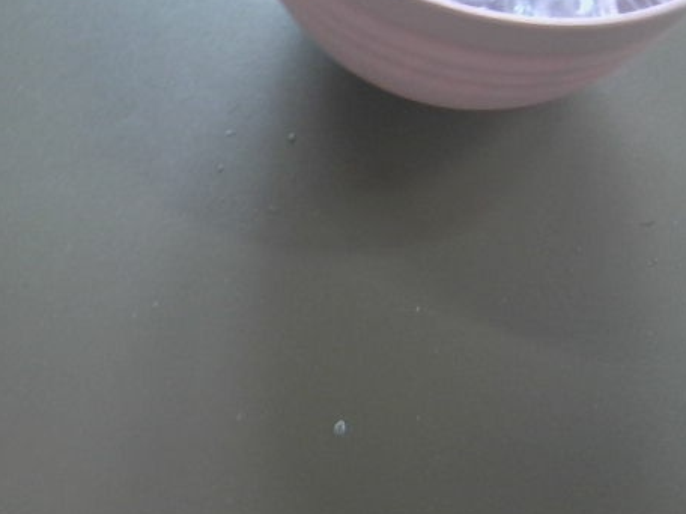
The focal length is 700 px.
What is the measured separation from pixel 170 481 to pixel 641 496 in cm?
17.8

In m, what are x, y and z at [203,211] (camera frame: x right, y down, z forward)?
(-0.051, -0.017, 0.262)

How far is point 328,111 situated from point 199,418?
5.16 inches

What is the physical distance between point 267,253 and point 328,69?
85 millimetres

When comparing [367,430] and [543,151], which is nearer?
[367,430]

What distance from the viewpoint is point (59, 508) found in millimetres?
220

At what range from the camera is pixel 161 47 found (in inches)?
11.04

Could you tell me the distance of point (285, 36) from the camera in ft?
0.964

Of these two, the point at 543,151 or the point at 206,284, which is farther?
the point at 543,151

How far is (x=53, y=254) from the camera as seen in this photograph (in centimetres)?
24.5

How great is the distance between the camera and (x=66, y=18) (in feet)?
0.905

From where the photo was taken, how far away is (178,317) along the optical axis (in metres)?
0.247

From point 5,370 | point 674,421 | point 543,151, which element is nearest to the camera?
point 5,370

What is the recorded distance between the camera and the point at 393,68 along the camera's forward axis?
0.229 m

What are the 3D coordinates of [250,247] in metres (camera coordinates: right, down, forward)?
(-0.034, -0.003, 0.262)

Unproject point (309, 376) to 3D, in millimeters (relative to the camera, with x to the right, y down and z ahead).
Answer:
(-12, 43, 251)

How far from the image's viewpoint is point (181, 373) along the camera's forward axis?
241mm

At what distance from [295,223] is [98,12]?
11.1 cm

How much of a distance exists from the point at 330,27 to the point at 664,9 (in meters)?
0.099

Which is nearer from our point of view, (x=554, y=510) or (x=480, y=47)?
(x=480, y=47)

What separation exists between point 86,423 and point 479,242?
0.526 feet

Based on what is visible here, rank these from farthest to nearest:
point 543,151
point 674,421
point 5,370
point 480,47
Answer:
point 543,151, point 674,421, point 5,370, point 480,47

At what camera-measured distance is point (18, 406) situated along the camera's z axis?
227 mm
